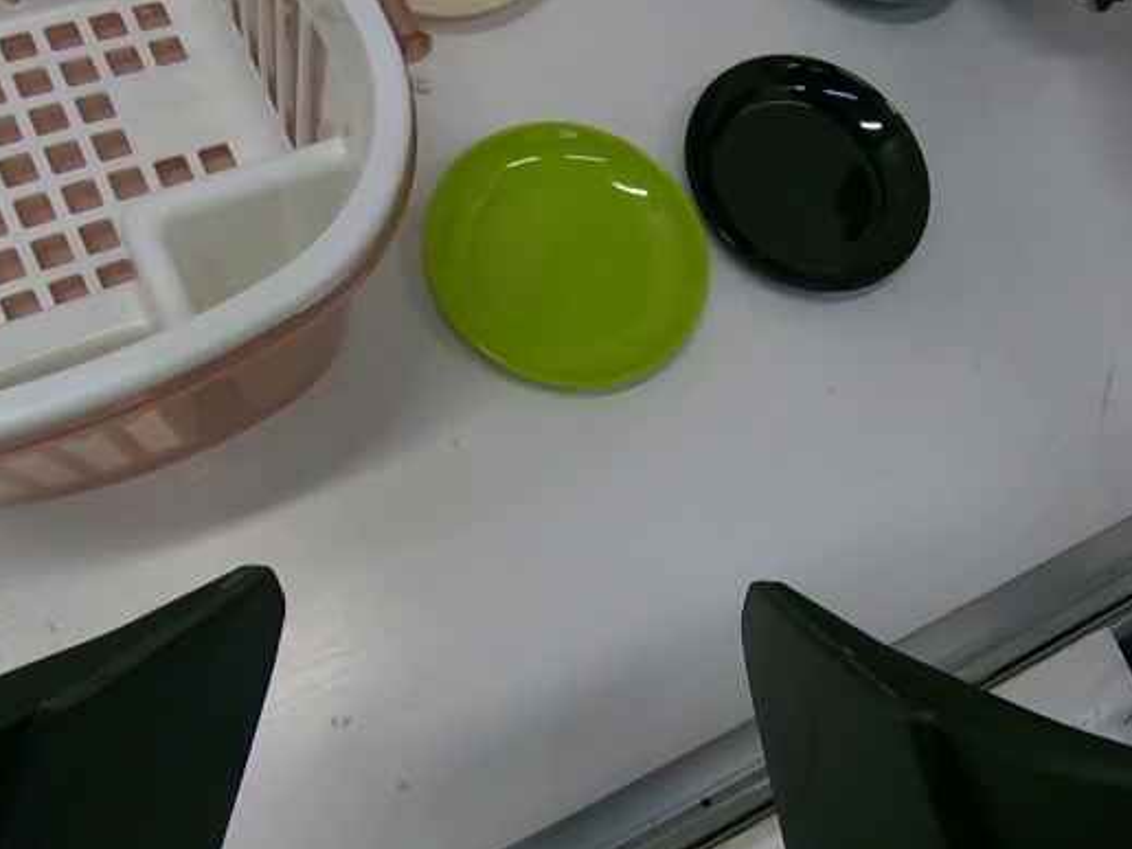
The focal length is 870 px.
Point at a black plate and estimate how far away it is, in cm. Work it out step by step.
Position in the image: (808, 170)
Edges: (715, 81), (898, 264)
Apparent size = sqrt((898 - 715)^2 + (264 - 81)^2) = 259 px
Actual size: about 14.7 cm
Depth = focal length * actual size / apparent size = 870 * 14.7 / 259 = 49.4 cm
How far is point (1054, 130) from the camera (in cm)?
55.1
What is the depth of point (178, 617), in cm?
11.8
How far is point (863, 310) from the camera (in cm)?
49.2
